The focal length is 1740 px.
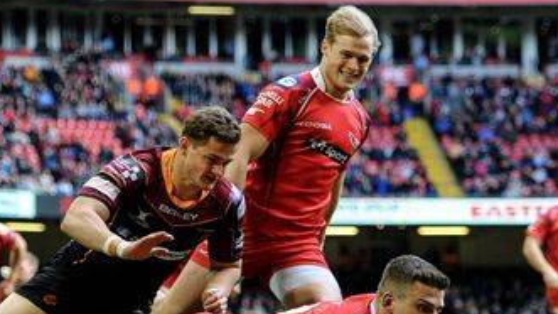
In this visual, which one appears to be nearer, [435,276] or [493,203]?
[435,276]

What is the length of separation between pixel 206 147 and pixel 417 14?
4521cm

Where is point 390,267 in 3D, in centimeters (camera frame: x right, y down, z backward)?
(51, 50, -802)

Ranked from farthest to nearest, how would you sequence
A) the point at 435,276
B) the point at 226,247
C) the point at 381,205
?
1. the point at 381,205
2. the point at 226,247
3. the point at 435,276

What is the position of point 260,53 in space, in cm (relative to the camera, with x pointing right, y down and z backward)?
(-59, -330, -5545)

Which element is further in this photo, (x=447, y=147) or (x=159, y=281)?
(x=447, y=147)

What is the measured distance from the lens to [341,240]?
2021 inches

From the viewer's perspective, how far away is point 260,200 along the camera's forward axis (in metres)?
11.9

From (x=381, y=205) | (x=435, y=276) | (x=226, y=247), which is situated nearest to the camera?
(x=435, y=276)

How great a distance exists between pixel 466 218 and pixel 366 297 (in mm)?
39563

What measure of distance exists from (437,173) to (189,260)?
38213 millimetres

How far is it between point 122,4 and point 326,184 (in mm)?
41525

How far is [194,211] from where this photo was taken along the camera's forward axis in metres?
10.3

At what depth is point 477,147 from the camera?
163 ft

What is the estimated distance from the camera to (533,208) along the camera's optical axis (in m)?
47.3

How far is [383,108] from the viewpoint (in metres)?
51.3

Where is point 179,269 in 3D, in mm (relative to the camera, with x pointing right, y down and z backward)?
(-709, 798, -12456)

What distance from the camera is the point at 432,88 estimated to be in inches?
2082

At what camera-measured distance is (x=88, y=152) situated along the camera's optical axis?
4672 cm

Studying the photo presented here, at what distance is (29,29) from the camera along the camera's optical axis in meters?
53.0

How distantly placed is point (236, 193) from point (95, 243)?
1.19 m

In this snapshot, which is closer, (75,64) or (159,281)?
(159,281)

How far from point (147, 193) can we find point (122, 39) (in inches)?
1755
